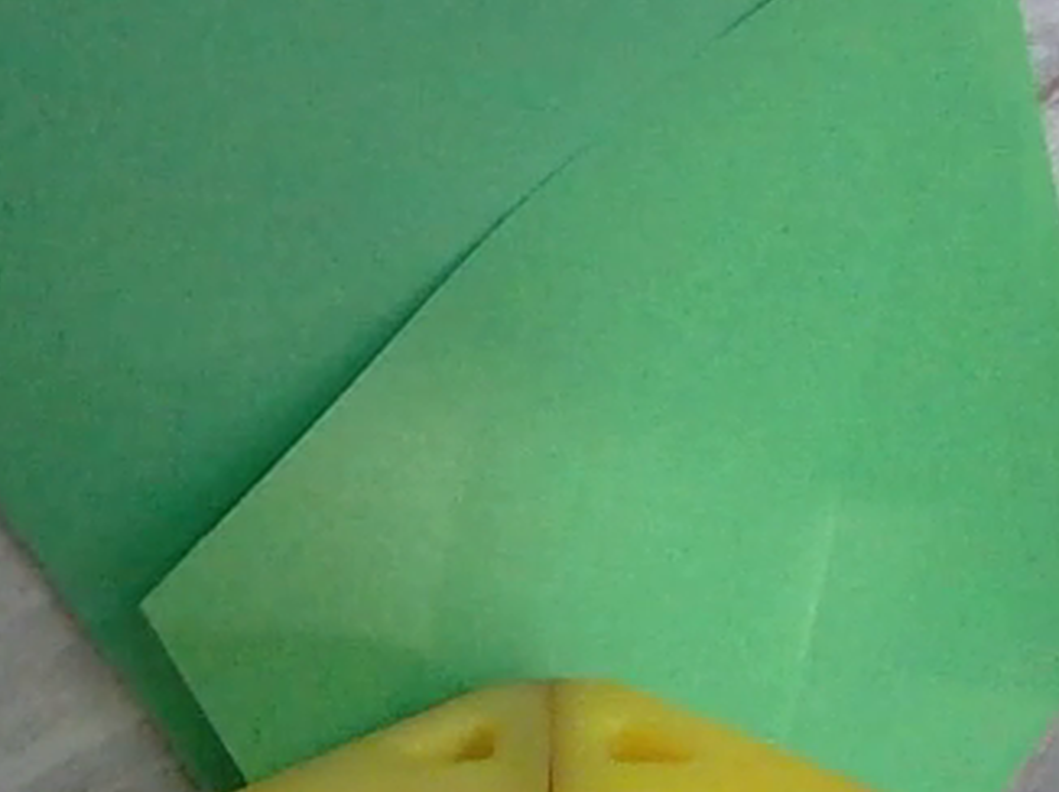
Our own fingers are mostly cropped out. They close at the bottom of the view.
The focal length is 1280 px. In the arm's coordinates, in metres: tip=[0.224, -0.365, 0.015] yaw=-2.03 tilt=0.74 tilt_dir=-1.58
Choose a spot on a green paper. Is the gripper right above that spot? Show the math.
Green paper: pixel (735, 439)
Going straight down, the gripper lands at: (525, 747)
Error right in the image ≈ 0.021 m
Error up in the image ≈ 0.020 m
Image right, in the arm's axes = (cos(yaw), sin(yaw)) = (cos(-2.03), sin(-2.03)) = (-0.443, -0.896)
Image up, in the arm's axes = (-sin(yaw), cos(yaw)) = (0.896, -0.443)
Move = error right · image right + error up · image up = 0.021 · (-0.443, -0.896) + 0.020 · (0.896, -0.443) = (0.009, -0.028) m
New position = tip + move = (0.224, -0.365) + (0.009, -0.028) = (0.233, -0.393) m
Length of the move = √(0.009² + (-0.028)²) = 0.029 m
Lined up (within 0.02 m)? 0.029 ≥ 0.02, so no
